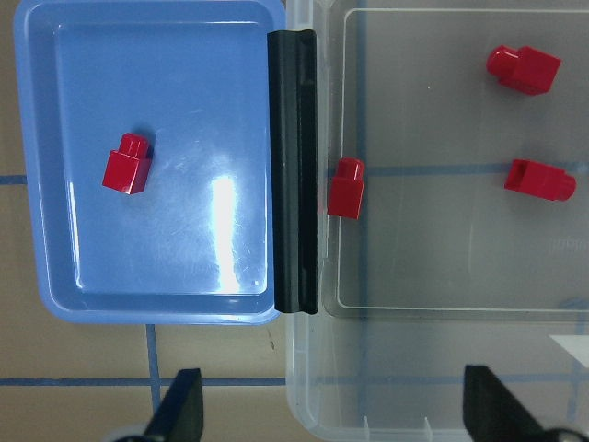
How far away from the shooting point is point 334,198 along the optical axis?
16.10 inches

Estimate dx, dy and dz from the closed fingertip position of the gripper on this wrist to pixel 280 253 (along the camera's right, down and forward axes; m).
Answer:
(-0.023, -0.037, 0.115)

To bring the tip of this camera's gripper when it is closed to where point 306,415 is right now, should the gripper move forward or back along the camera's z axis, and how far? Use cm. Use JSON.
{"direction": "forward", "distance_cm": 14.4}

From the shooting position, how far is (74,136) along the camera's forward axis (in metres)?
0.445

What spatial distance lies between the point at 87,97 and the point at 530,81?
431 millimetres

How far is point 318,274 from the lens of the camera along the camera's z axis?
284 millimetres

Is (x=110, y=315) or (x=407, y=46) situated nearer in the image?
(x=407, y=46)

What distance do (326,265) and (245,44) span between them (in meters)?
0.240

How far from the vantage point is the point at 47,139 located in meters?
0.430

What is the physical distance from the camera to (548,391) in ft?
1.562

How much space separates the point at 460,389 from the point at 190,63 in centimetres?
45.4

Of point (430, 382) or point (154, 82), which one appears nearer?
point (154, 82)

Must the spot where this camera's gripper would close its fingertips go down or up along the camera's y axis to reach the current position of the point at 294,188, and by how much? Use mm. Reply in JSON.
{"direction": "up", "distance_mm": 79}

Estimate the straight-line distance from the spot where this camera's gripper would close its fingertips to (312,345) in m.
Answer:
0.141

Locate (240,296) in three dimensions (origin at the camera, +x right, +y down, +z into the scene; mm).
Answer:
(-62, 80, 468)

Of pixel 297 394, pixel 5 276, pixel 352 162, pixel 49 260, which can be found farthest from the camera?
pixel 5 276

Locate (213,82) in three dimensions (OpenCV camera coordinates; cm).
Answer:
(-8.5, -14.2, 43.1)

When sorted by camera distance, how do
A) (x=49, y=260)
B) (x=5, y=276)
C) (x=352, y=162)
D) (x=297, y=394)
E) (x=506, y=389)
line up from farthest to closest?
1. (x=5, y=276)
2. (x=49, y=260)
3. (x=352, y=162)
4. (x=297, y=394)
5. (x=506, y=389)

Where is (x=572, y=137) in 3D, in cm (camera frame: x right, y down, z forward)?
(27.7, -8.6, 42.8)

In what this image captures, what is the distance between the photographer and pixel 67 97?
1.438 feet

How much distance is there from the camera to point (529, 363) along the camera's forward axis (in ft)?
1.545

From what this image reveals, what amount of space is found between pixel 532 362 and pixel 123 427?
0.473 metres

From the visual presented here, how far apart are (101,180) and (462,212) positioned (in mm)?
381

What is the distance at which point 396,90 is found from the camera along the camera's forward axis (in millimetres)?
426

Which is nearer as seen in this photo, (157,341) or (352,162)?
(352,162)

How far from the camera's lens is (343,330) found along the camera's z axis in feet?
1.544

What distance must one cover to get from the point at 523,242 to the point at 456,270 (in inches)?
2.93
